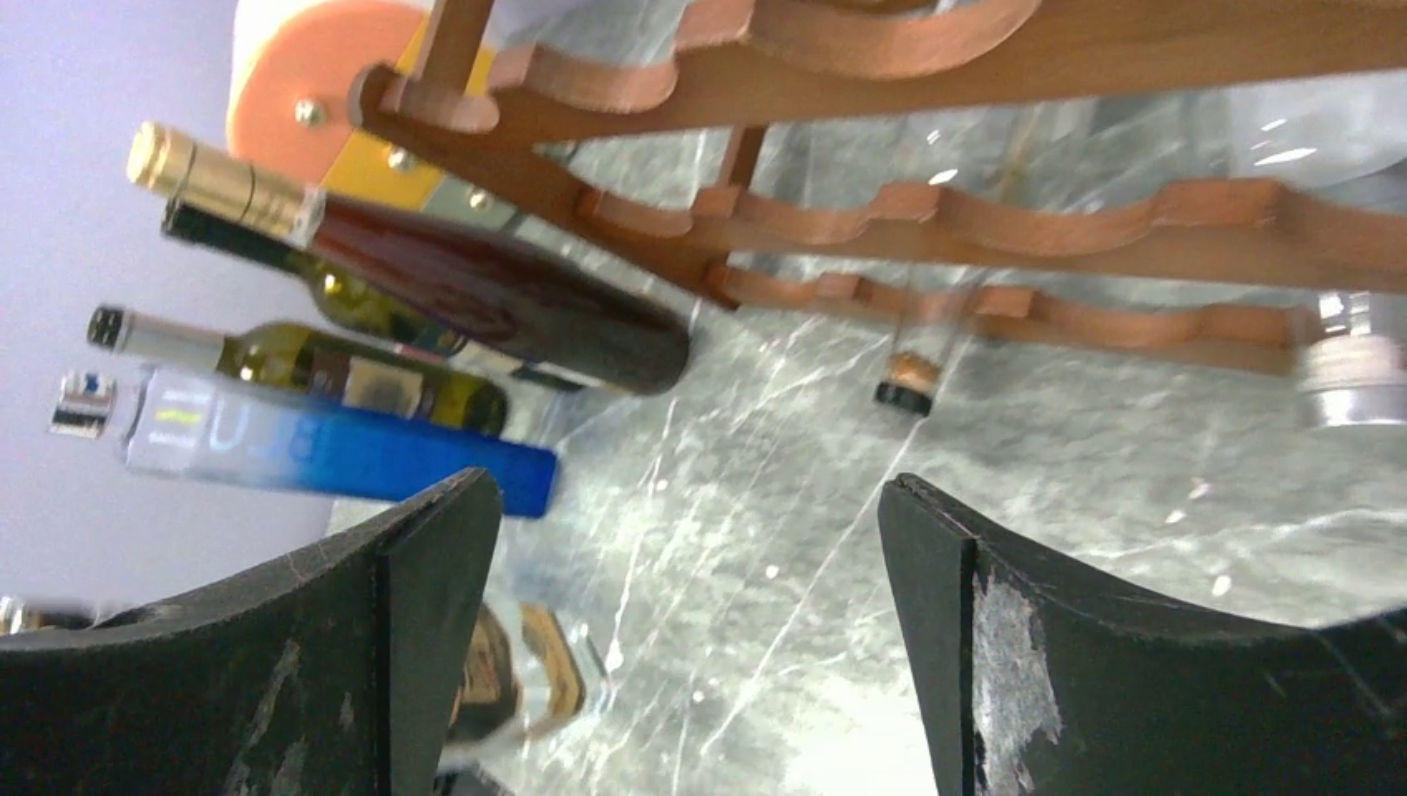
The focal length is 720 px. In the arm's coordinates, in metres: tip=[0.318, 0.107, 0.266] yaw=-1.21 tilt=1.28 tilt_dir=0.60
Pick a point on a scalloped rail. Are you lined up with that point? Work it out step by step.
Scalloped rail: pixel (823, 58)
Going straight down, the gripper lands at: (1043, 571)
Offset right in the picture ≈ 0.031 m, ignoring height (the point only appears left of the landing spot because of the viewpoint)
Offset up in the picture ≈ 0.101 m
Picture right, in the arm's axes = (cos(yaw), sin(yaw)) = (cos(-1.21), sin(-1.21)) = (0.353, -0.936)
Picture up, in the arm's axes = (-sin(yaw), cos(yaw)) = (0.936, 0.353)
Move = offset right × picture right + offset up × picture up = 0.031 × (0.353, -0.936) + 0.101 × (0.936, 0.353) = (0.105, 0.007) m
Goal = tip + move = (0.318, 0.107) + (0.105, 0.007) = (0.423, 0.114) m
Distance to move = √(0.105² + 0.007²) = 0.105 m
Lined up (within 0.02 m)? 0.105 ≥ 0.02, so no
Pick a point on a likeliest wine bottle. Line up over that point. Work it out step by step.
Likeliest wine bottle: pixel (472, 274)
Going straight down, the gripper lands at: (1043, 571)
Offset right in the picture ≈ -0.234 m
Offset up in the picture ≈ 0.160 m
Picture right, in the arm's axes = (cos(yaw), sin(yaw)) = (cos(-1.21), sin(-1.21)) = (0.353, -0.936)
Picture up, in the arm's axes = (-sin(yaw), cos(yaw)) = (0.936, 0.353)
Move = offset right × picture right + offset up × picture up = -0.234 × (0.353, -0.936) + 0.160 × (0.936, 0.353) = (0.067, 0.276) m
Goal = tip + move = (0.318, 0.107) + (0.067, 0.276) = (0.385, 0.383) m
Distance to move = √(0.067² + 0.276²) = 0.284 m
Lined up already (within 0.02 m)? 0.284 ≥ 0.02, so no
